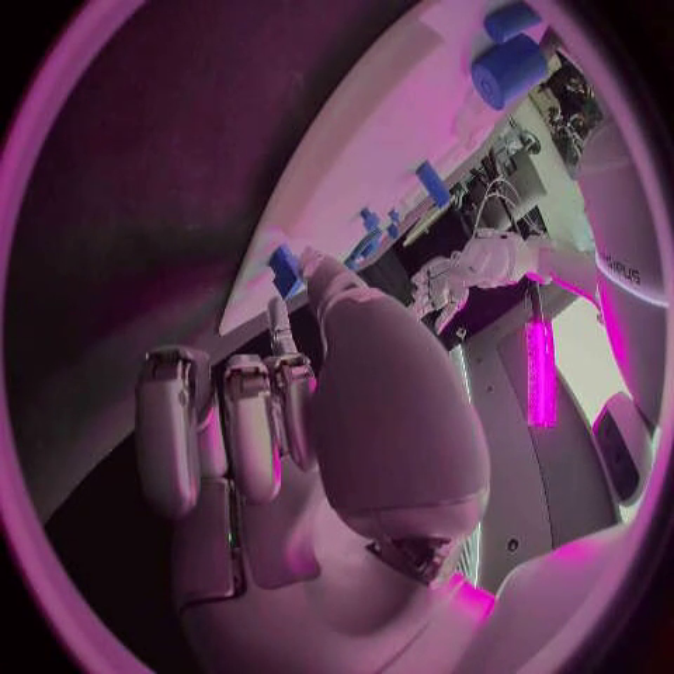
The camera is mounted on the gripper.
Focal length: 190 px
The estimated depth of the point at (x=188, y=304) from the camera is ten centimetres.
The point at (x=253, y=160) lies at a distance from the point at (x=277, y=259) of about six centimetres.
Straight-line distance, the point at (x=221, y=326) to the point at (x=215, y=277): six centimetres.
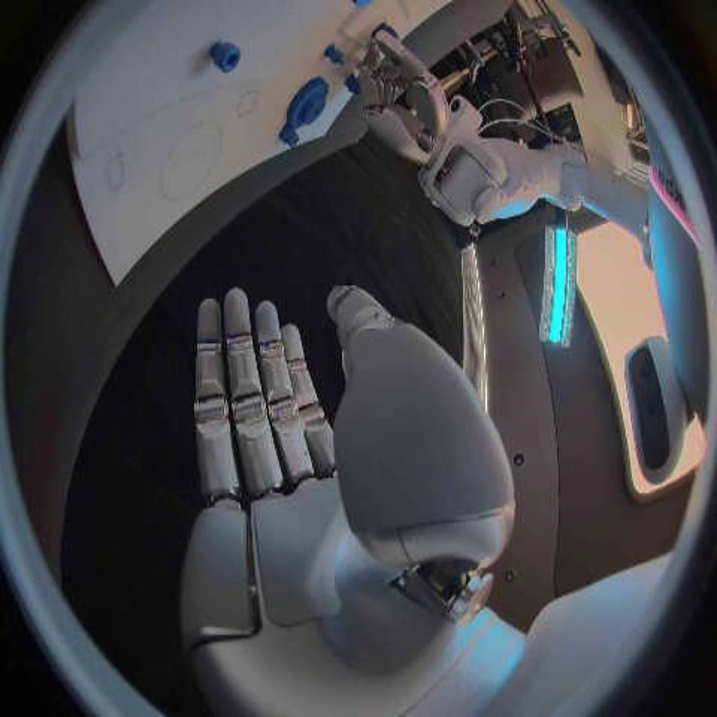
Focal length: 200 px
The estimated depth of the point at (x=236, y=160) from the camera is fifteen centimetres.
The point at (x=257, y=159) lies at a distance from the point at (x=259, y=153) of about one centimetre.
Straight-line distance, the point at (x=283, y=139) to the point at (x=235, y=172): seven centimetres.
